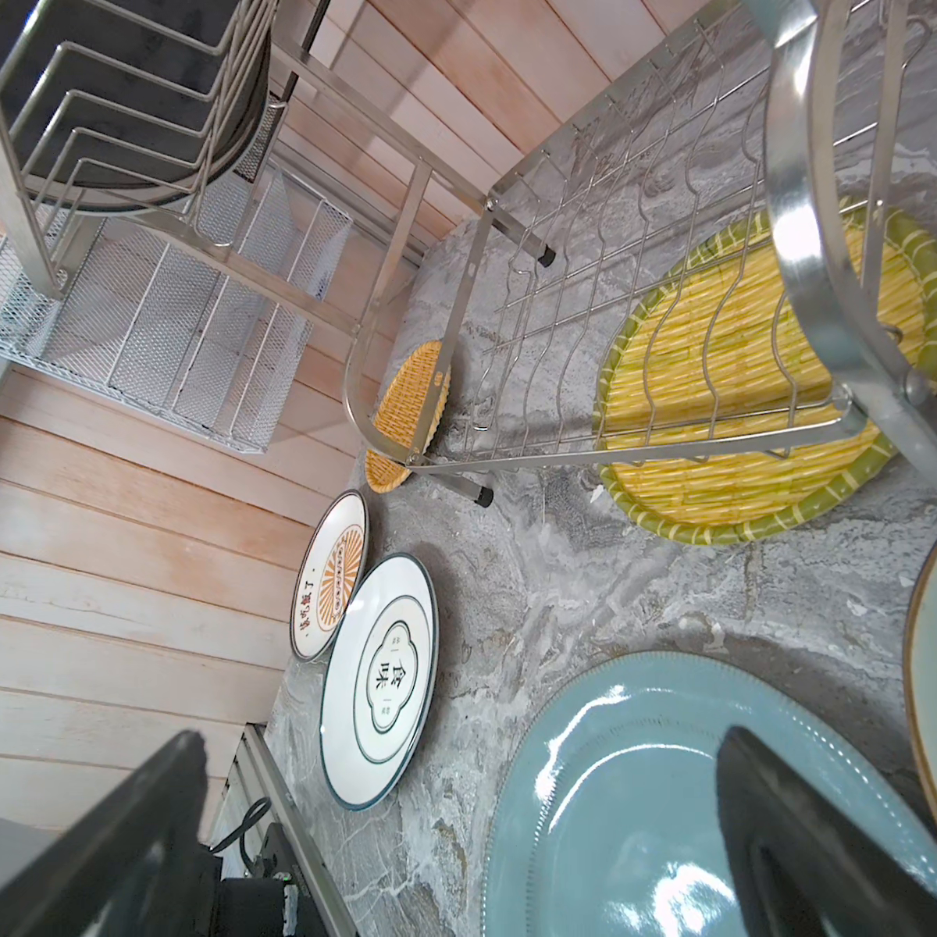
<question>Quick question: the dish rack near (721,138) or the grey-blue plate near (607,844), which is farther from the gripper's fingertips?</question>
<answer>The dish rack</answer>
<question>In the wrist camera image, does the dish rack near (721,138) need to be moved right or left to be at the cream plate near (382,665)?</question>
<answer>Left</answer>
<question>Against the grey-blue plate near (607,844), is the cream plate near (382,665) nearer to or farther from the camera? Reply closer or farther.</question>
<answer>Farther</answer>
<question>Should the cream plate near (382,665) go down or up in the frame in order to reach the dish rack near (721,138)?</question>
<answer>Up</answer>
